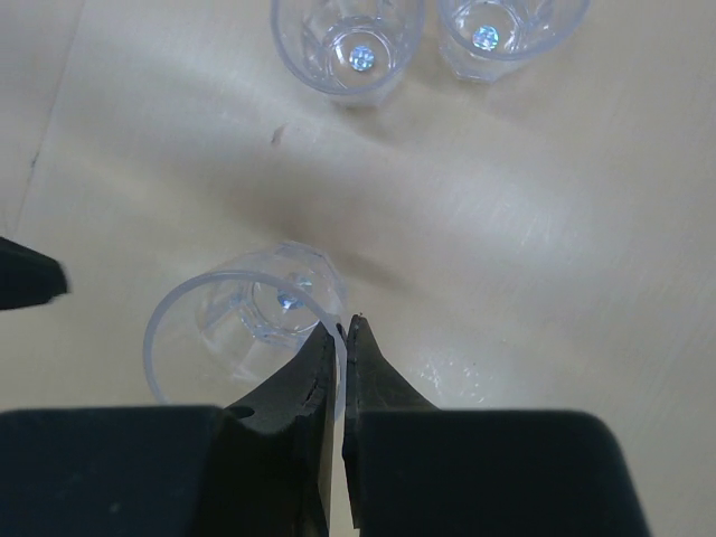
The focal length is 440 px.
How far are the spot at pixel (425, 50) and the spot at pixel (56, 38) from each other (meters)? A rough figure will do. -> roughly 0.22 meters
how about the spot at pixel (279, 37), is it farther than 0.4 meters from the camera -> no
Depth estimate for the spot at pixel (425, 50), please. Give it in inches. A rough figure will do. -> roughly 10 inches
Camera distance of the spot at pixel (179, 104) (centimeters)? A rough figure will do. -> roughly 26 centimeters
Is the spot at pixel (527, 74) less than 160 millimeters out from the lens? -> no
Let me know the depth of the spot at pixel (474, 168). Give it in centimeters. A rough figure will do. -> roughly 25 centimeters
